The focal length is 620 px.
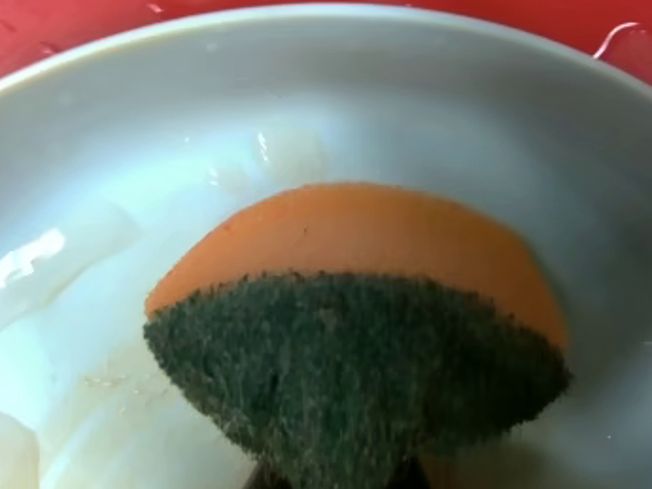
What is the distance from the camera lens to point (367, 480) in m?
0.070

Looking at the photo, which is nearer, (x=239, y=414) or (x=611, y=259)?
(x=239, y=414)

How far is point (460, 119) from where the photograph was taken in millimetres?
89

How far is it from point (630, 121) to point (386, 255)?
0.134 ft

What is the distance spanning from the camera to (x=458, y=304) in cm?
7.9

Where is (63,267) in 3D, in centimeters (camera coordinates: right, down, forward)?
(-4.0, 0.3, 9.4)

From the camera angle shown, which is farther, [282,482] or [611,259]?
[611,259]

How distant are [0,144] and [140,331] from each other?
1.33 inches

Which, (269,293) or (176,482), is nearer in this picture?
(269,293)

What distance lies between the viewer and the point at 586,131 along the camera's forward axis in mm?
88

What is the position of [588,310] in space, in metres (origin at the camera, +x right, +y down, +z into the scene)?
(0.044, 0.011, 0.101)

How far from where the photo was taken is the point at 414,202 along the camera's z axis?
0.090 meters

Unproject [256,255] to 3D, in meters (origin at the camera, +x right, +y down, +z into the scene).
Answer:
(-0.009, 0.001, 0.083)

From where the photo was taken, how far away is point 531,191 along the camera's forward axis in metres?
0.094

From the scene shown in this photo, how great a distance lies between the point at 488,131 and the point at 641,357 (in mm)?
49

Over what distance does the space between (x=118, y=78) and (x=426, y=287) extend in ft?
0.158

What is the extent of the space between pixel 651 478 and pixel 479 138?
70 mm

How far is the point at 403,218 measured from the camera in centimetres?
8.7

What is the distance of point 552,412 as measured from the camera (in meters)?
0.105

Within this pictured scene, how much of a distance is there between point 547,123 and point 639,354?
45 mm

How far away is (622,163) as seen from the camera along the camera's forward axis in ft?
0.297
